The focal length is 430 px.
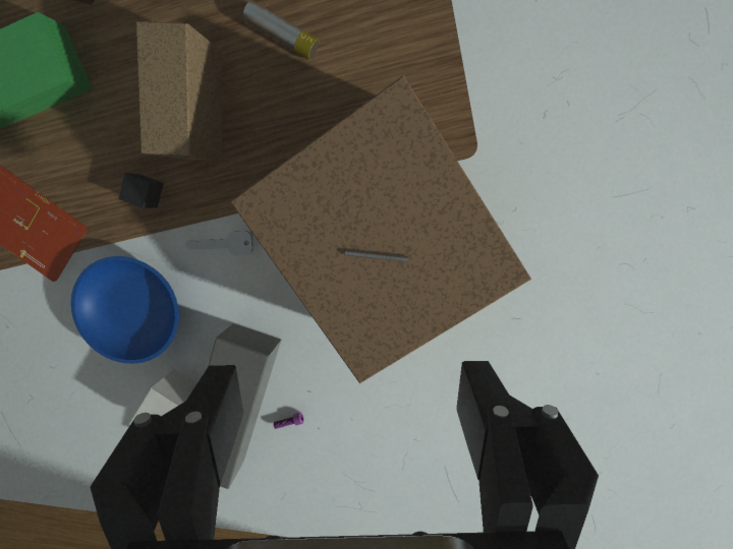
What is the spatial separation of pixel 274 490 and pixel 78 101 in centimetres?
33.8

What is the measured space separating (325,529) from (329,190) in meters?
0.30

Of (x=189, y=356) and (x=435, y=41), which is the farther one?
(x=189, y=356)

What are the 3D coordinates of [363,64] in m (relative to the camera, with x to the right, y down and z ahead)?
(-0.002, -0.144, 0.295)

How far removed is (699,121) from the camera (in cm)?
29.0

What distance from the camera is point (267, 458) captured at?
35.8 centimetres

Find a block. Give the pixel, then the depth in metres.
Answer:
[252,381], 0.307 metres

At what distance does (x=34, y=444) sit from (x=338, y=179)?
36.2cm

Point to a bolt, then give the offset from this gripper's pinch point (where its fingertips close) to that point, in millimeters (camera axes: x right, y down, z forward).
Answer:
(290, 421), offset (-54, 74, 181)

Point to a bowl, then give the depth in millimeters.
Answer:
(124, 309), 337 millimeters

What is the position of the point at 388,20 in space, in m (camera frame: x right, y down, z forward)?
(0.015, -0.170, 0.289)

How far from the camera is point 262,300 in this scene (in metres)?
0.33

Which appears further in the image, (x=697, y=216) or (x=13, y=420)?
(x=13, y=420)

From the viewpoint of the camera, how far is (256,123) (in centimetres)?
30.7

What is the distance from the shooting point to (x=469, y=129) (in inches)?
11.76

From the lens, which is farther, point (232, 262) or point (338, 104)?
point (232, 262)

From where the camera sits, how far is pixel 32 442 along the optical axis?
0.37 meters

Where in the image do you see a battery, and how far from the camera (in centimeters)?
(280, 29), 28.1 centimeters

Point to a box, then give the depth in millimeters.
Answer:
[382,209], 231 millimeters

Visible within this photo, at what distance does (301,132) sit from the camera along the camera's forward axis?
306 millimetres

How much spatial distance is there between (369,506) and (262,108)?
326mm

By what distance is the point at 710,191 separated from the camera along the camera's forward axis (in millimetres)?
298
